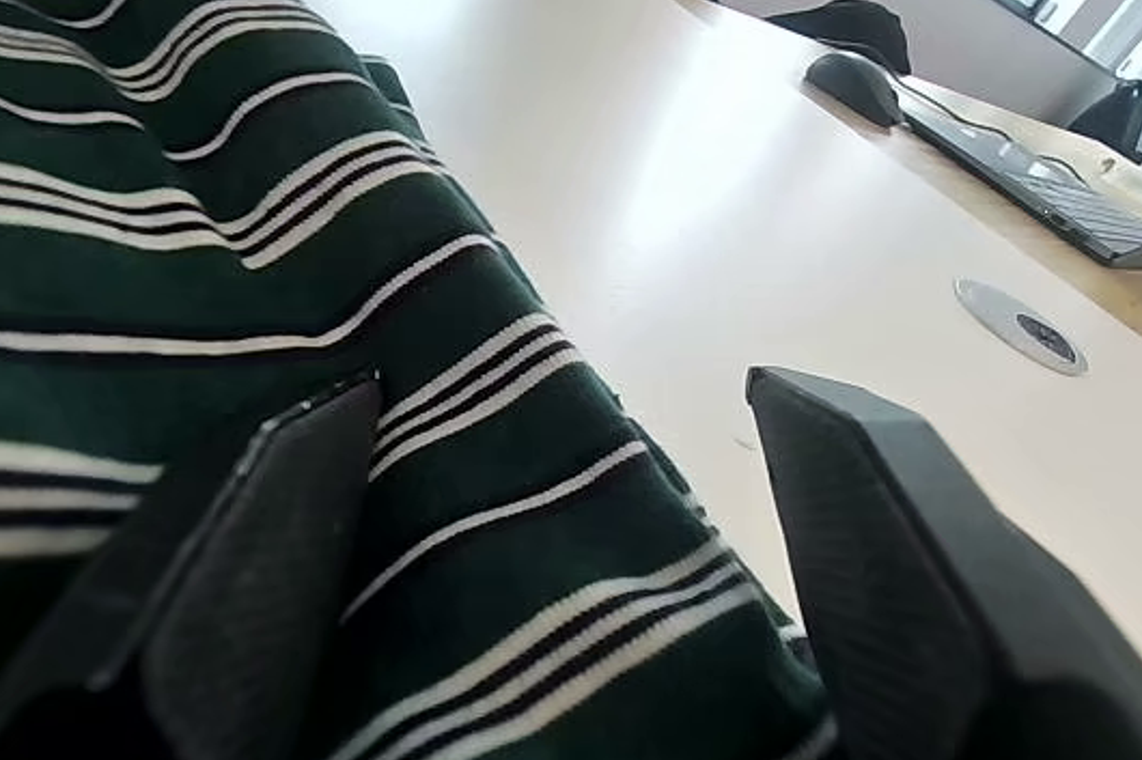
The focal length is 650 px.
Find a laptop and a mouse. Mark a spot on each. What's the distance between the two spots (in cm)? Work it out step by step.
Laptop: pixel (1080, 214), depth: about 53.1 cm
Mouse: pixel (839, 74), depth: about 62.1 cm
Offset across the image: about 22.0 cm
Depth offset = 62.1 - 53.1 = 9.0 cm
Distance = sqrt(offset across the image^2 + depth offset^2) = sqrt(22.0^2 + 9.0^2) = 23.8 cm
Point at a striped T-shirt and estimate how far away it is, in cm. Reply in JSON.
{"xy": [149, 214], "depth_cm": 11.1}
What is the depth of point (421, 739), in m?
0.073
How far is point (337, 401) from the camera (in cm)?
9.1
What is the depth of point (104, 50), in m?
0.140
